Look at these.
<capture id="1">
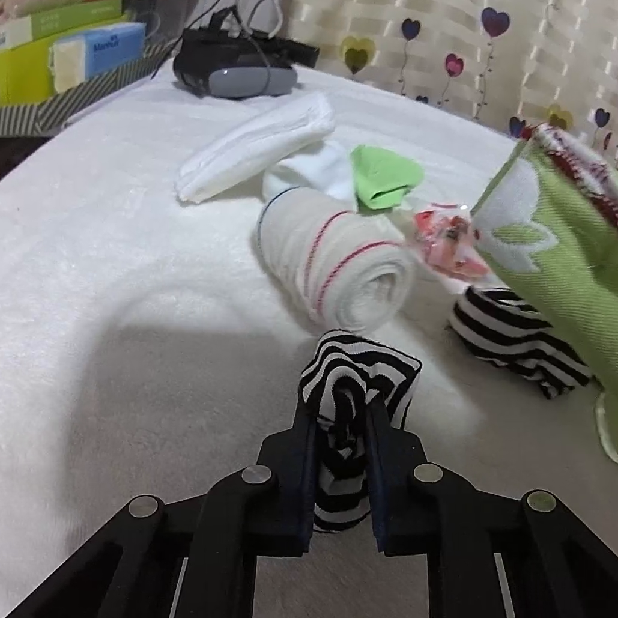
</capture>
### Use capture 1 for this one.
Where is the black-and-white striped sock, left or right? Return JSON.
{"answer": "right"}

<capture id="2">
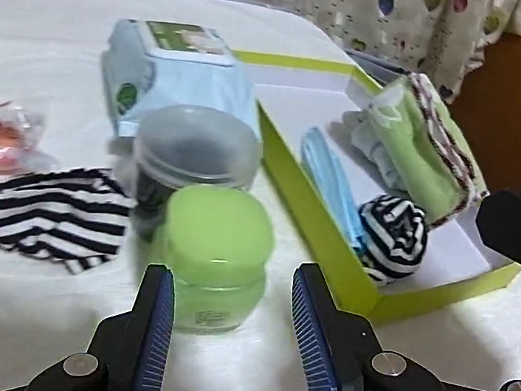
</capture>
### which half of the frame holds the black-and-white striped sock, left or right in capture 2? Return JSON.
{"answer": "left"}

